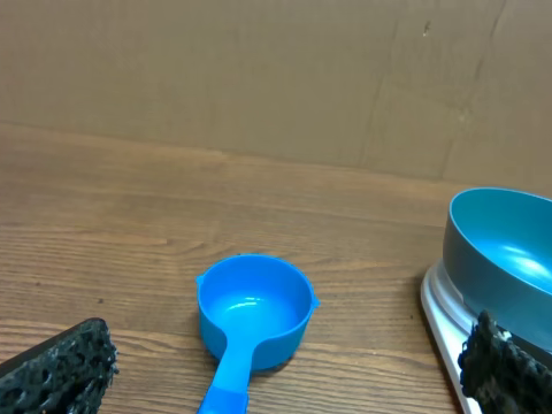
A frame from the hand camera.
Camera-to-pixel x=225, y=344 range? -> 24.3 centimetres
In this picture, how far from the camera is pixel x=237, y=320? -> 30.4 centimetres
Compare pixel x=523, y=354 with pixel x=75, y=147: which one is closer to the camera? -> pixel x=523, y=354
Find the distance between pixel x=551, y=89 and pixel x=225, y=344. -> 62.3 centimetres
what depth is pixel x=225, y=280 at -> 30.7 centimetres
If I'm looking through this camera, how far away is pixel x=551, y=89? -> 55.6 centimetres
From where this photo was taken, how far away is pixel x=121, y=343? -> 28.4 centimetres
